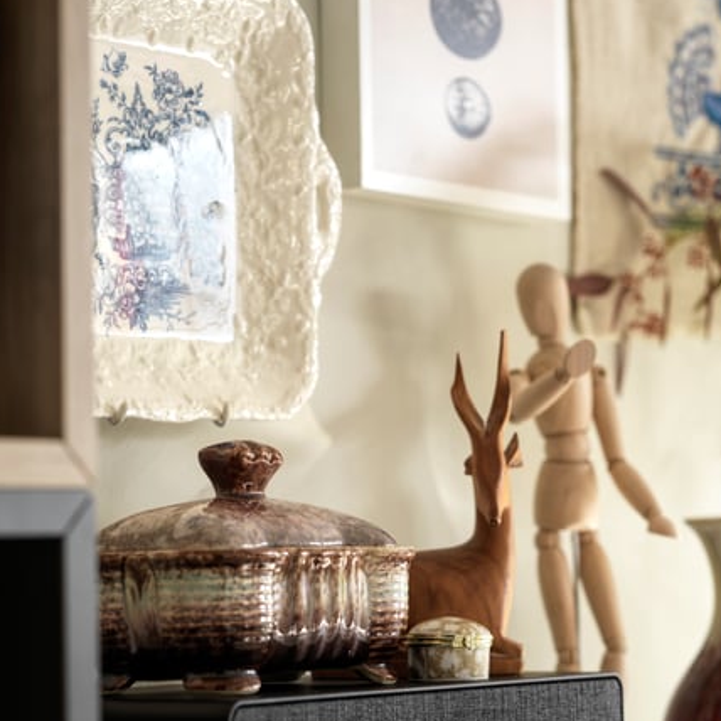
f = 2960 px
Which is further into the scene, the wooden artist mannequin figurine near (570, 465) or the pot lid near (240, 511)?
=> The wooden artist mannequin figurine, I'd say.
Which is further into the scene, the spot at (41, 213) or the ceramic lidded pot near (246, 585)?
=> The ceramic lidded pot near (246, 585), I'd say.
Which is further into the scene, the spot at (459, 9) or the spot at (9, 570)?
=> The spot at (459, 9), I'd say.
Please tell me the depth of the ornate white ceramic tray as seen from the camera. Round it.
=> 1.6 metres, roughly.
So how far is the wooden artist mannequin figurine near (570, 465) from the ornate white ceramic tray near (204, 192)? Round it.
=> Just about 0.3 metres.
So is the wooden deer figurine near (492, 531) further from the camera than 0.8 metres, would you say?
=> yep
